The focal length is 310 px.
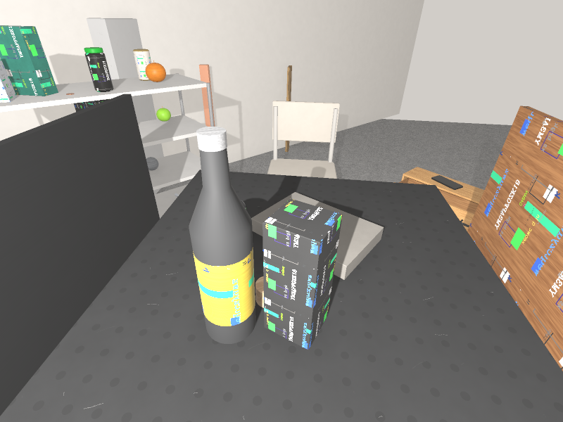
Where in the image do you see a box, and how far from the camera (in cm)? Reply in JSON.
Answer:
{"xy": [299, 269], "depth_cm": 36.9}

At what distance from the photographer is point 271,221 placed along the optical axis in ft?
1.199

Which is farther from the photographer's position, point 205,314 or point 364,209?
point 364,209

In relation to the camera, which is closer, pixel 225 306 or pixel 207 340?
pixel 225 306

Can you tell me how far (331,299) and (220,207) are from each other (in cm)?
28.0

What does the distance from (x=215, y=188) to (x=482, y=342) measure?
0.445 m

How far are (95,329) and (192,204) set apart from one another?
0.370 m

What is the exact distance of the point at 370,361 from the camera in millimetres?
424

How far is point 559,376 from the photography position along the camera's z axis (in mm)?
412

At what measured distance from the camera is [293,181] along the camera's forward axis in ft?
2.920

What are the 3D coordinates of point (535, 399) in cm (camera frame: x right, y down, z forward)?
(32.1, 23.7, 38.6)

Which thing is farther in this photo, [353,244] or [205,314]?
[353,244]

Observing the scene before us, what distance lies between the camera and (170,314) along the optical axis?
0.485m

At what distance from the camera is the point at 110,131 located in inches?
30.79

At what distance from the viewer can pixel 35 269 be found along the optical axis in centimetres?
59.3

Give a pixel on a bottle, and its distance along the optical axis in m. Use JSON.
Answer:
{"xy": [222, 245], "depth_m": 0.348}

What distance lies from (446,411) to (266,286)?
0.872ft

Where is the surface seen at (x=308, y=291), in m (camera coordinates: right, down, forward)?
(0.033, 0.100, 0.379)

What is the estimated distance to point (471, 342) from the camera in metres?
0.452
